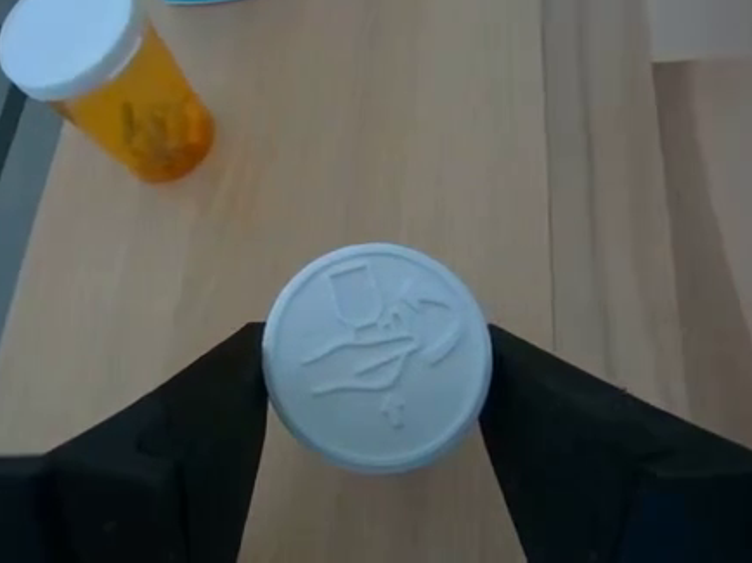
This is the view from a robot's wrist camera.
The white cap at column 376, row 336 measures 3.7 cm across.
The image puts the white cap at column 376, row 336 at a depth of 9.3 cm.
